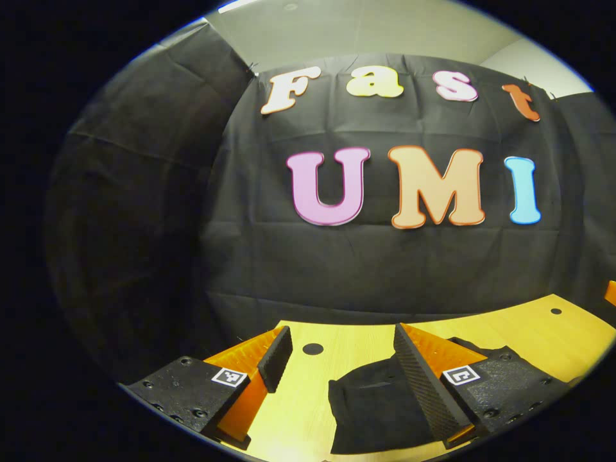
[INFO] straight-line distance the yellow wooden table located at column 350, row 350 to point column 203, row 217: 77 cm
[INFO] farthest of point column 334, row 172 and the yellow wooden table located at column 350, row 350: point column 334, row 172
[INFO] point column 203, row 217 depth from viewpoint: 79 cm
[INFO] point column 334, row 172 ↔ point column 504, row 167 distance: 61 cm
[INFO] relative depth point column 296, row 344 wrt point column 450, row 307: -7 cm
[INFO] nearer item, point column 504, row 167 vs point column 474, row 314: point column 504, row 167
